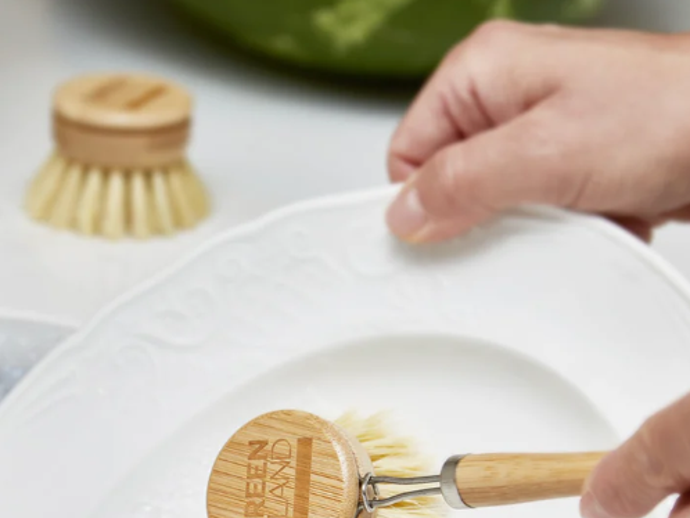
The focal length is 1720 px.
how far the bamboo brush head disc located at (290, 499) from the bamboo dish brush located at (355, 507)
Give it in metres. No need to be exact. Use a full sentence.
The distance from the bamboo brush head disc located at (290, 499) to the bamboo dish brush located at (355, 507) is 0.02 meters.
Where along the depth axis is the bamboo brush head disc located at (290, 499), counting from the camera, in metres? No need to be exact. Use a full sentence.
From where the picture was taken, the bamboo brush head disc located at (290, 499) is about 0.49 meters away.
